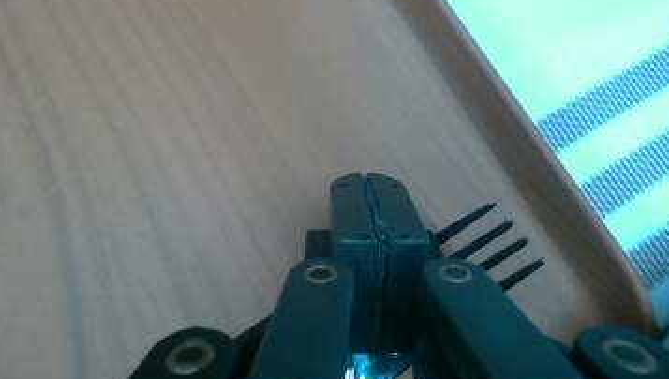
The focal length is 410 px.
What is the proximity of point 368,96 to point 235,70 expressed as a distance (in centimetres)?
4.1

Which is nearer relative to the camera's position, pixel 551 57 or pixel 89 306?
pixel 89 306

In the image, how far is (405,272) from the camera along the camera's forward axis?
0.257 ft

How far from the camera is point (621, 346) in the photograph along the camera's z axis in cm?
5.8

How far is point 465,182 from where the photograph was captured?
11.9 cm

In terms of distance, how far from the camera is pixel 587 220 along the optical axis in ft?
0.379

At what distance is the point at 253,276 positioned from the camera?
0.364 ft

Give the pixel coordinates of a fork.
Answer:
(484, 239)

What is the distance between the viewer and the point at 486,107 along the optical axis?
0.390 ft

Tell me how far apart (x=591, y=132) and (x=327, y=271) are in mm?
103

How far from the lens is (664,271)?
0.390 feet

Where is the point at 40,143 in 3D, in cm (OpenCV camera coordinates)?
(-8.5, -1.3, 11.5)

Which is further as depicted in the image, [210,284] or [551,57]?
[551,57]

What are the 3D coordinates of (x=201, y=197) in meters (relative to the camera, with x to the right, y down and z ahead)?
(-0.038, 0.002, 0.114)

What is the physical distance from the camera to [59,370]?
0.338ft
